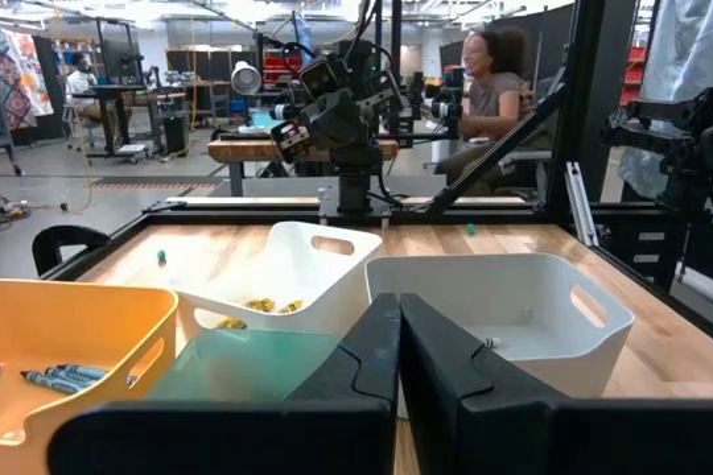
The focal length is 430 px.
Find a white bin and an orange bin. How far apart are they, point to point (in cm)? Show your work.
White bin: at (503, 292), depth ≈ 43.5 cm
Orange bin: at (19, 325), depth ≈ 37.7 cm
Gap across the image ≈ 45.1 cm
Depth gap = 43.5 - 37.7 = 5.8 cm
Straight-line distance = sqrt(gap across the image^2 + depth gap^2) = sqrt(45.1^2 + 5.8^2) = 45.5 cm
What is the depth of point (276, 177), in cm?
192.8
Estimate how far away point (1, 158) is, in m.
4.920
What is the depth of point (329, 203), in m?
0.802
